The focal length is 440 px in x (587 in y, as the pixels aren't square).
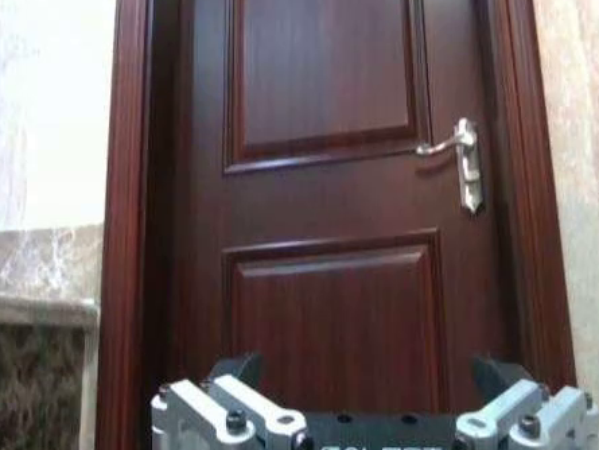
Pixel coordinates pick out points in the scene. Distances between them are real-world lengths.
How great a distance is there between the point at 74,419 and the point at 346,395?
48.9 cm

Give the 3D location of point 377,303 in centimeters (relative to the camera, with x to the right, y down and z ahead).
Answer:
(15.5, 11.6, 85.2)

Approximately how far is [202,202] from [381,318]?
0.42 metres

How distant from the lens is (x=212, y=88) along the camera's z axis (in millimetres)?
1010

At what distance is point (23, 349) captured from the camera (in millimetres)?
717

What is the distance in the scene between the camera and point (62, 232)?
911 mm

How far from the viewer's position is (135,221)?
0.88 meters

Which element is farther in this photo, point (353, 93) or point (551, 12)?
point (353, 93)

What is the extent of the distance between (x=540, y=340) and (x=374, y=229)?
0.34 metres

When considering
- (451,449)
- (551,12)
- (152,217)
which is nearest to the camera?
(451,449)

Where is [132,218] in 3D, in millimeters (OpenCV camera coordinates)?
(-320, -9, 885)

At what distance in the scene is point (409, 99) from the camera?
2.942ft

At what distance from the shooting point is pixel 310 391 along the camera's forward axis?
860 mm

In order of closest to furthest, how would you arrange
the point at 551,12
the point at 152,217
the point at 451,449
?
the point at 451,449 < the point at 551,12 < the point at 152,217

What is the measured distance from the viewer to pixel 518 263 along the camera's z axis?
2.345ft

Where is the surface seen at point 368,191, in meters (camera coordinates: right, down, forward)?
(0.143, -0.051, 0.889)

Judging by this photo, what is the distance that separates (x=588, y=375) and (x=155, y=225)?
817mm

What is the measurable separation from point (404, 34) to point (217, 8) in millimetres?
437

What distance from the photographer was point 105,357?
849 mm

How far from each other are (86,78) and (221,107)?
28.0 centimetres

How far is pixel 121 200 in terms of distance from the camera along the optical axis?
0.90 m

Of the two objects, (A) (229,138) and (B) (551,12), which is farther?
(A) (229,138)

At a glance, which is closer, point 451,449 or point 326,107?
point 451,449
